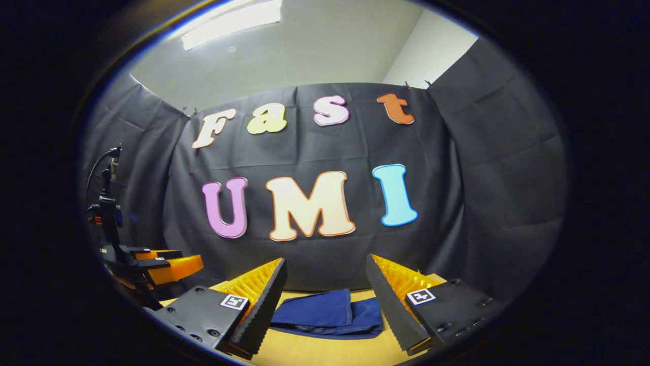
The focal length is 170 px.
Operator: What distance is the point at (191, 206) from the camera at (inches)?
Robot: Looks like 26.9 in.
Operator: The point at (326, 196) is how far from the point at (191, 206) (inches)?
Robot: About 30.7 in apart.
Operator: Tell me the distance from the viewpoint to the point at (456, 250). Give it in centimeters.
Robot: Its depth is about 59.1 cm.
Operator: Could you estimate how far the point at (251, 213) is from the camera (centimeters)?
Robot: 71.6 cm.
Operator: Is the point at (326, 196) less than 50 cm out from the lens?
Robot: Nope.
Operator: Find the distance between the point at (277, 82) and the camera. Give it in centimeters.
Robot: That's 141.1 cm.
